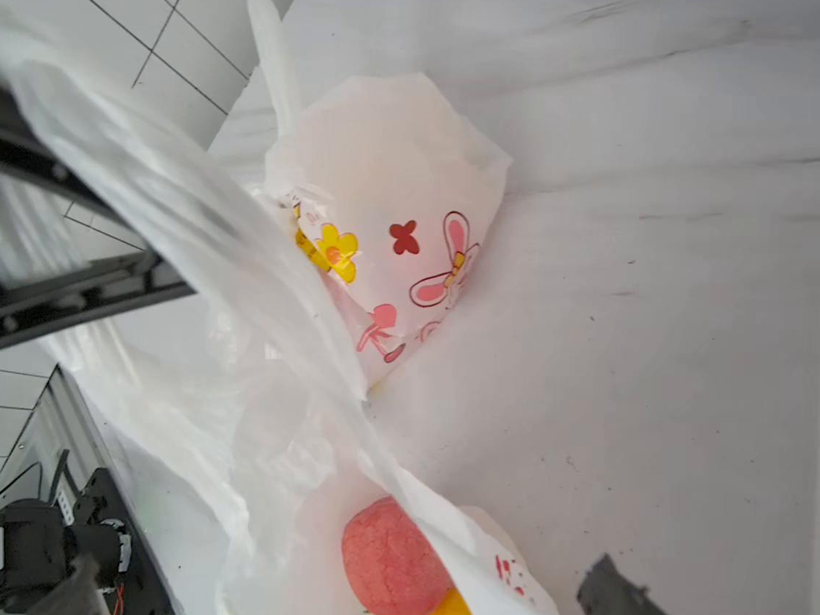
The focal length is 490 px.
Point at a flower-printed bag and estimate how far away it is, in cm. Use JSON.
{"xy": [385, 175], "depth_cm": 32.9}
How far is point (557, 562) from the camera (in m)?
0.315
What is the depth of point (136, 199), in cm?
9.7
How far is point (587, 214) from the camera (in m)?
0.361
